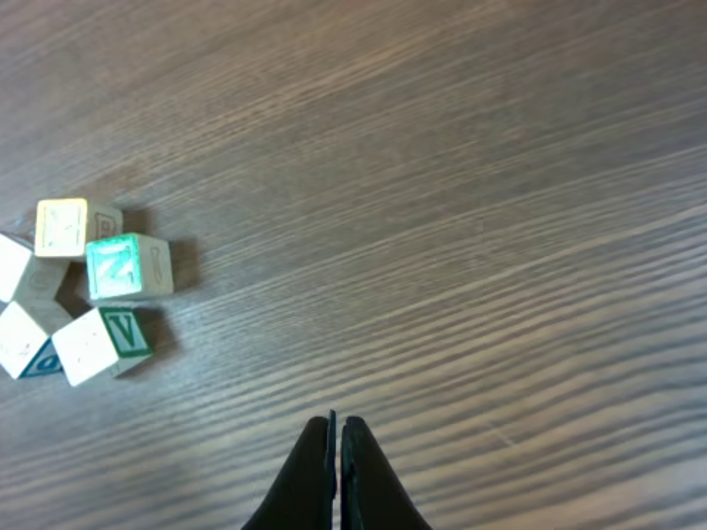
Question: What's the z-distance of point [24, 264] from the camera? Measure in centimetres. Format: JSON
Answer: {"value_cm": 24.1}

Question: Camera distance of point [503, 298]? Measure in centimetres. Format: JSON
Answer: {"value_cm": 22.7}

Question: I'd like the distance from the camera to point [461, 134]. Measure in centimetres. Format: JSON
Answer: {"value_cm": 23.7}

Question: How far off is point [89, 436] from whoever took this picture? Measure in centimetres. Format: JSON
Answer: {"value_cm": 25.8}

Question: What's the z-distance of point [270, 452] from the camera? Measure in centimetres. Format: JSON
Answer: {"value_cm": 23.9}

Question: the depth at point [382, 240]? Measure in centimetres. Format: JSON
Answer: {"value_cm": 23.9}

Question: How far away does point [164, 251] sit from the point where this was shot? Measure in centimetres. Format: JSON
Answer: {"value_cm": 25.2}

